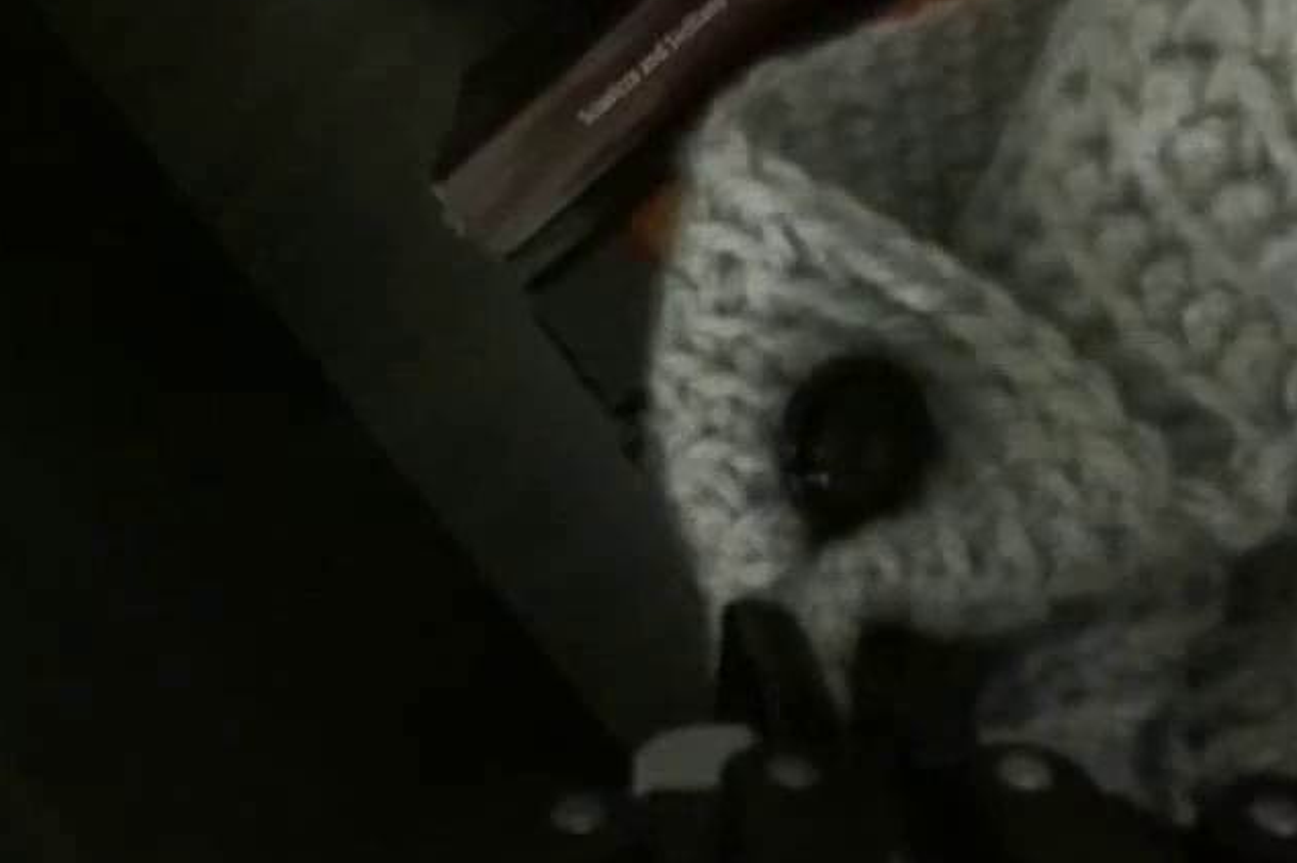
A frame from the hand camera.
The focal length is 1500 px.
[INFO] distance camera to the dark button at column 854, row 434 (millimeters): 148
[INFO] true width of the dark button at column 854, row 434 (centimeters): 1.6
